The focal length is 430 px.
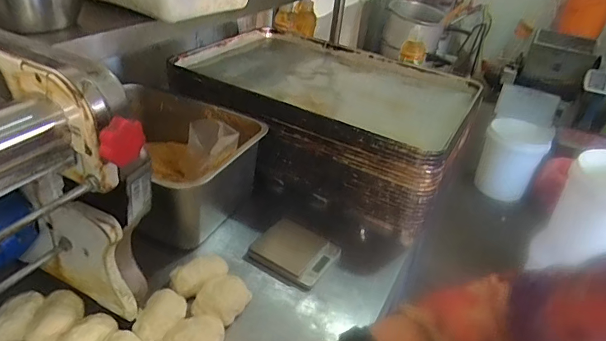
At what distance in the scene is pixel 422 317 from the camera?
1.217 ft

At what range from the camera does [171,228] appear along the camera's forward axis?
688mm

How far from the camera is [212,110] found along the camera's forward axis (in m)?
0.834

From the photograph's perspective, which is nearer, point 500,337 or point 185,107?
point 500,337

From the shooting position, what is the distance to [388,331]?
373mm

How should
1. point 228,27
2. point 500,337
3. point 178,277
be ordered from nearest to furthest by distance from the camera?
1. point 500,337
2. point 178,277
3. point 228,27

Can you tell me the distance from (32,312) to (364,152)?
53.9 centimetres

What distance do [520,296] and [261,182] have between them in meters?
0.628

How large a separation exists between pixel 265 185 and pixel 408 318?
57.2 cm

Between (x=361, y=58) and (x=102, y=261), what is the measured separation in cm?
79.6

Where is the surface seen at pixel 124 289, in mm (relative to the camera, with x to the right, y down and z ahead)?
(-227, 152, 550)

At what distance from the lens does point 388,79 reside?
1.049 m

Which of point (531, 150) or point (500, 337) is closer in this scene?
point (500, 337)

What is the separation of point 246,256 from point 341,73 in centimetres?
55.7

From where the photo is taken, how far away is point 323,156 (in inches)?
31.50

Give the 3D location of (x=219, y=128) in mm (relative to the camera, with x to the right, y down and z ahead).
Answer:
(-128, -64, 665)

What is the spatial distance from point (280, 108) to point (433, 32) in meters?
2.163

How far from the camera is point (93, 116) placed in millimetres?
396

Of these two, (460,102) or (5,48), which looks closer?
(5,48)

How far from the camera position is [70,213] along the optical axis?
505mm

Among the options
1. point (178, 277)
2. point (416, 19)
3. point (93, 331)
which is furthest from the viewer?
point (416, 19)

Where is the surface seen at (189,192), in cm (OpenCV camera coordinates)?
(-17.2, 3.3, 65.5)

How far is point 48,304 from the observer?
559 mm
